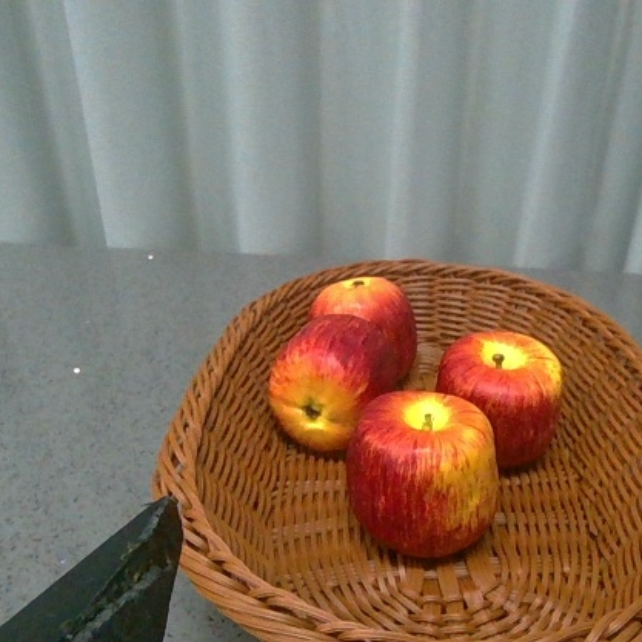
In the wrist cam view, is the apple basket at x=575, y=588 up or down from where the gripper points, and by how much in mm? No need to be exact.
140 mm down.
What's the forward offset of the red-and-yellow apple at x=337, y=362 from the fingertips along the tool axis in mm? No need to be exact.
194 mm.
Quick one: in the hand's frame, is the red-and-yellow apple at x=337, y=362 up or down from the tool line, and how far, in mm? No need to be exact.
78 mm down.
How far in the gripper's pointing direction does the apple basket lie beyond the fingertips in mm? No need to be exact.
105 mm.
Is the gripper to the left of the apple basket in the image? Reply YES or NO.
YES.
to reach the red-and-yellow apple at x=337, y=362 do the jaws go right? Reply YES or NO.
NO.
